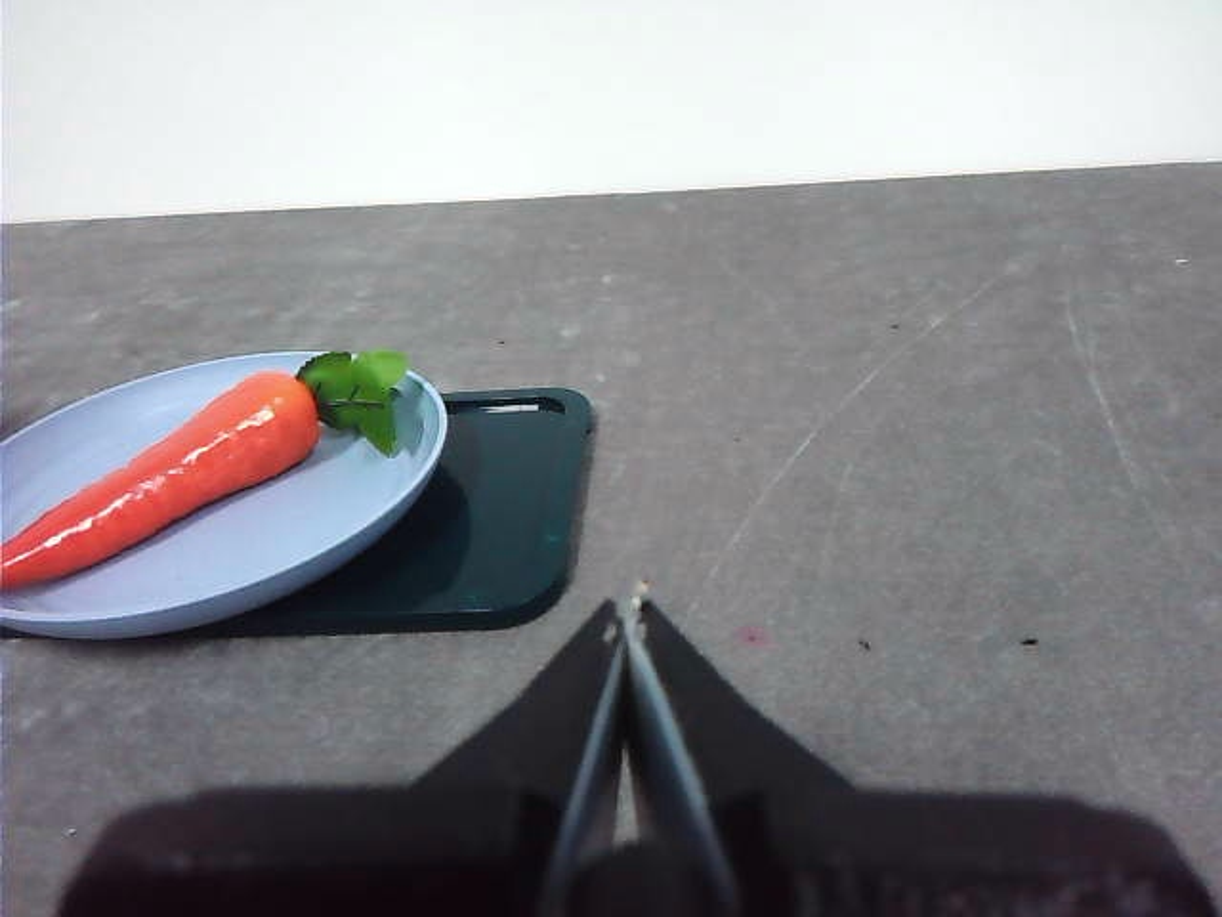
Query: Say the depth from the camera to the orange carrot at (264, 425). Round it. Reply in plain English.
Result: Along the camera's viewing axis, the orange carrot at (264, 425) is 0.36 m out.
